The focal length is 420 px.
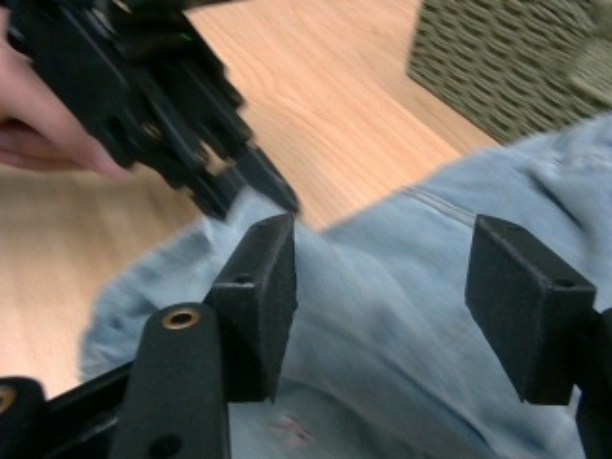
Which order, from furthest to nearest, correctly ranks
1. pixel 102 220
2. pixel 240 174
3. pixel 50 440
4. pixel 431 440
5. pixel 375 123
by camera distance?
1. pixel 375 123
2. pixel 102 220
3. pixel 240 174
4. pixel 431 440
5. pixel 50 440

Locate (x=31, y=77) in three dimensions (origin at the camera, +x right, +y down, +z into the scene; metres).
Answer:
(-0.111, -0.062, 0.178)

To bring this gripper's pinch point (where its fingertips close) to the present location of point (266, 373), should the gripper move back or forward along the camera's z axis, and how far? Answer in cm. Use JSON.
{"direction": "back", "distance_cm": 3.5}

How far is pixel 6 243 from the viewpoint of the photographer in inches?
10.20

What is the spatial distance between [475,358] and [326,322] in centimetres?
6.2

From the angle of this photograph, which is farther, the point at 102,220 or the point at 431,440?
the point at 102,220

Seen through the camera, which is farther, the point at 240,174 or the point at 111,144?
the point at 240,174

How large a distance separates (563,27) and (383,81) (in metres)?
0.163

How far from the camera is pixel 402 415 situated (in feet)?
0.511

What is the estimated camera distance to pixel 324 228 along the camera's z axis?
26.6 centimetres

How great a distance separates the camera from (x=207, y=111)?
7.99 inches

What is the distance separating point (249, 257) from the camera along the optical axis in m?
0.084

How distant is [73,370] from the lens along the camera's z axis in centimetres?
20.8

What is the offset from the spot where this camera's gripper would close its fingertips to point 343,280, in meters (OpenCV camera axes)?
(-0.004, 0.013, 0.052)

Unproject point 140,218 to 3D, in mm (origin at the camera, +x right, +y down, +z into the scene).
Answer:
(-104, -7, 272)

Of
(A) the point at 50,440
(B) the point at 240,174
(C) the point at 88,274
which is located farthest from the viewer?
(C) the point at 88,274

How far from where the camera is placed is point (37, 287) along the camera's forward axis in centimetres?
23.9

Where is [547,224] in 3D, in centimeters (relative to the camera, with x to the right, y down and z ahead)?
(12.9, -0.3, 21.1)

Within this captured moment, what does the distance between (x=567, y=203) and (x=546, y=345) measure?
177 millimetres

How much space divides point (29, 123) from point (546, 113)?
1.007ft

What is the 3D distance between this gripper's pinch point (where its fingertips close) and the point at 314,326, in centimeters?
5.7

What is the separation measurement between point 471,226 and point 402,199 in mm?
43

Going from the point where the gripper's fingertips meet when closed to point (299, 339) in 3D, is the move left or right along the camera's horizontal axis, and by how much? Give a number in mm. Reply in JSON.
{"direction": "left", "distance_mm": 21}

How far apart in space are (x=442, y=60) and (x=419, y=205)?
188 millimetres

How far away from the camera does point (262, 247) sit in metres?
0.089

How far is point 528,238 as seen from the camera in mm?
88
